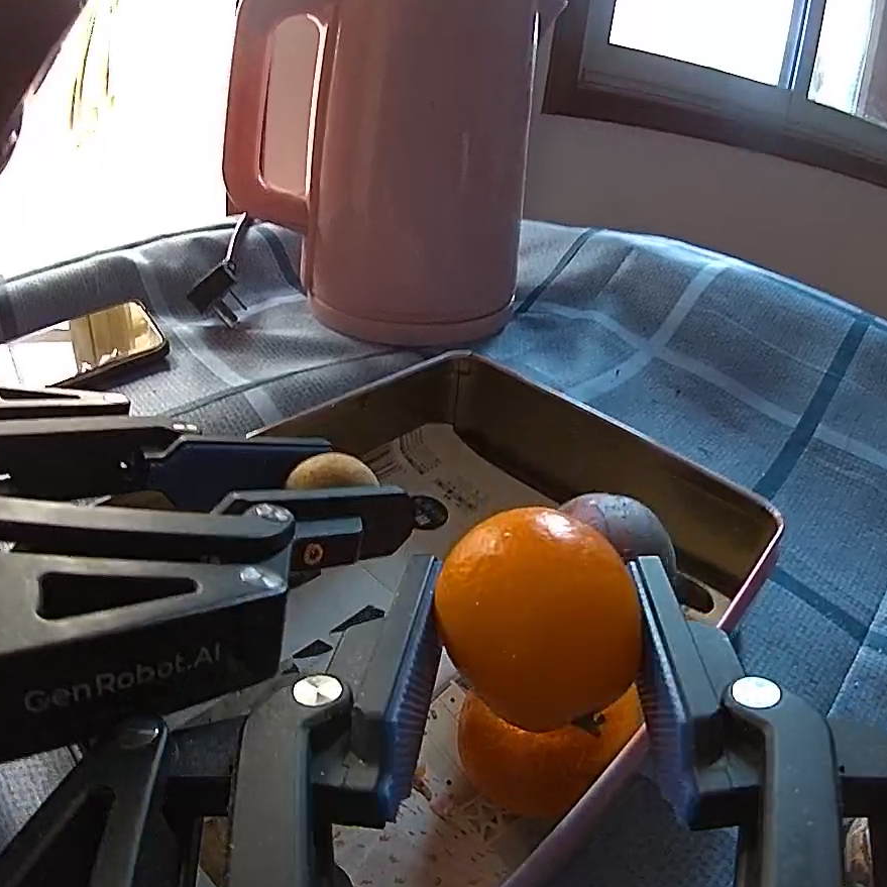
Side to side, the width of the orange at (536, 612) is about 0.03 metres.
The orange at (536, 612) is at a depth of 0.09 metres.
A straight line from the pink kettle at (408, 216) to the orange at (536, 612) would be 0.29 metres long.
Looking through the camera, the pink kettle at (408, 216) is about 0.33 metres away.
